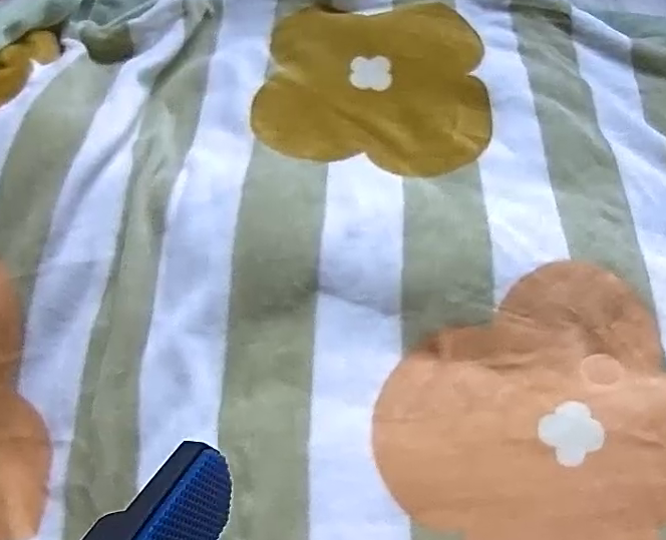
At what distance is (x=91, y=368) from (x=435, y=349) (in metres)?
0.277

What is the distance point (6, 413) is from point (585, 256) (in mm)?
500

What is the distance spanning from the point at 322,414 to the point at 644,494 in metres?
0.230

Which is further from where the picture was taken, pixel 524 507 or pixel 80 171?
pixel 80 171

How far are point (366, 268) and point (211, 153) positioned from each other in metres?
0.185

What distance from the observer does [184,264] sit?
51.0cm

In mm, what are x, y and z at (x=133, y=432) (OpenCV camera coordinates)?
(-154, 117, 444)

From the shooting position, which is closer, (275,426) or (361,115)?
(275,426)

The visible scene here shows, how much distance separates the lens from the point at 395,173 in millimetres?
547

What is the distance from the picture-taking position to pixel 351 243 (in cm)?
50.7

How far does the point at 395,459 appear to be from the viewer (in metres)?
0.418

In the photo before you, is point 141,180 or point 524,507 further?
point 141,180

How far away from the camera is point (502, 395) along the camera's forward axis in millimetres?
423

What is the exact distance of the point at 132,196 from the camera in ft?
1.771

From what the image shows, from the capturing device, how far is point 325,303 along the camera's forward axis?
490 millimetres

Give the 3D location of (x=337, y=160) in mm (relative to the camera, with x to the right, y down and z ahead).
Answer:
(2, -97, 558)

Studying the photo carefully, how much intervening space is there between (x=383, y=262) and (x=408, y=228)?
0.121ft

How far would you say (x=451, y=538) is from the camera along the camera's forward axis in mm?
380

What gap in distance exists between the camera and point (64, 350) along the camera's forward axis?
0.491m

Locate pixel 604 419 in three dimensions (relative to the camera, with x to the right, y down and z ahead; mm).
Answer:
(184, 104, 394)

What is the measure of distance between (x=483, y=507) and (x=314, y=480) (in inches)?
4.64
